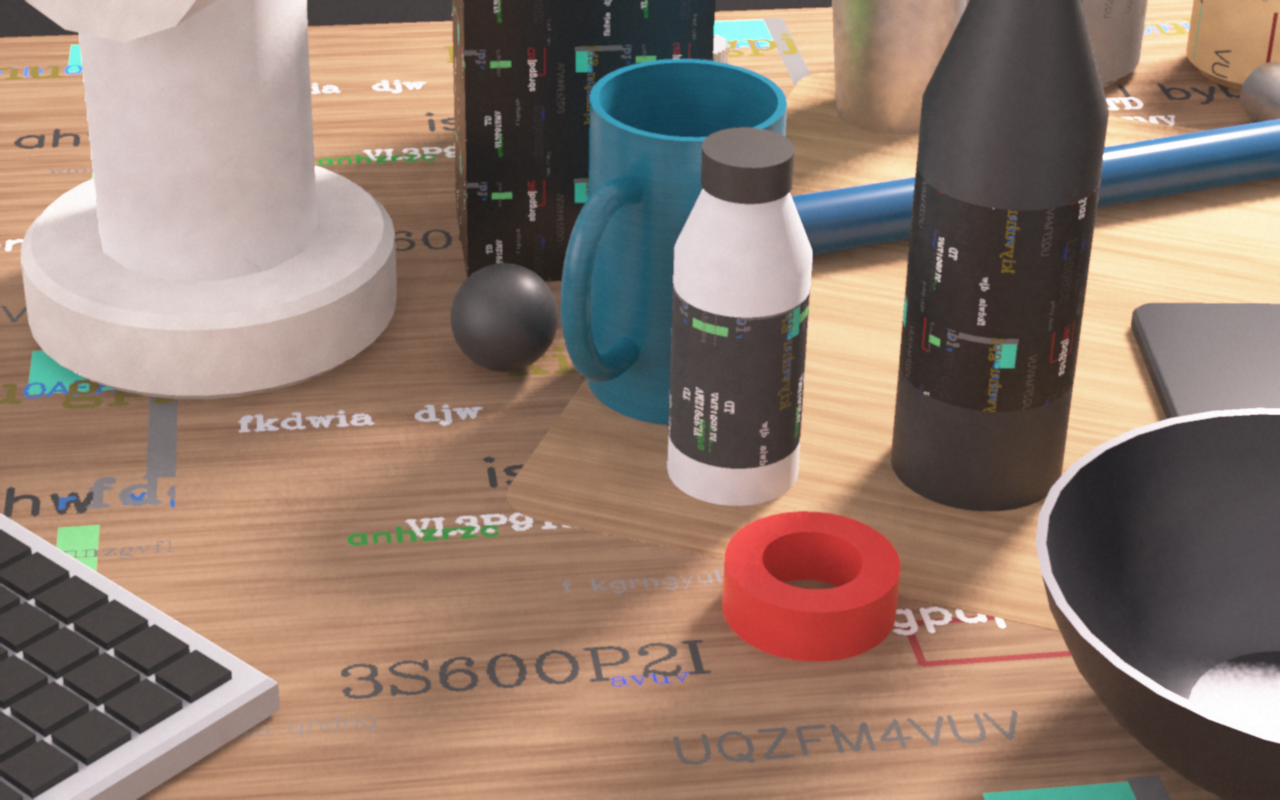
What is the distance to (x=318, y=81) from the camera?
3.734 feet

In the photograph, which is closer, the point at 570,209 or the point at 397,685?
the point at 397,685

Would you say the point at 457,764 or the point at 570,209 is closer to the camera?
the point at 457,764

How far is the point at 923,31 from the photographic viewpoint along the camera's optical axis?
1.07 meters

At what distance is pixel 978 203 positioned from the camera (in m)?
0.79

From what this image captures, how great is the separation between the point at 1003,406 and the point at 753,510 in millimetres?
92

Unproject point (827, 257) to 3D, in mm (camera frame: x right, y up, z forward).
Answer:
(76, 58, 1001)

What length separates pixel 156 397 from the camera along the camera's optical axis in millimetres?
898

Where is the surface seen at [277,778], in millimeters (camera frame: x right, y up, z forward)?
(-105, -110, 719)

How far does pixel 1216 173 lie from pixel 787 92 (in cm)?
20.4

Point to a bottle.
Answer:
(739, 325)

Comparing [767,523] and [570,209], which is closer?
[767,523]

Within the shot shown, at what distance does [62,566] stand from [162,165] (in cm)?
16.5

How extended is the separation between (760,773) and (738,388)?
0.486ft

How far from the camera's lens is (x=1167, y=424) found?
780mm

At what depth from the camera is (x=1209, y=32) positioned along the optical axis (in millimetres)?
1145

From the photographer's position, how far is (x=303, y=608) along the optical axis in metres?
0.79

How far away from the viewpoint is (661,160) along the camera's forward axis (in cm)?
83.5
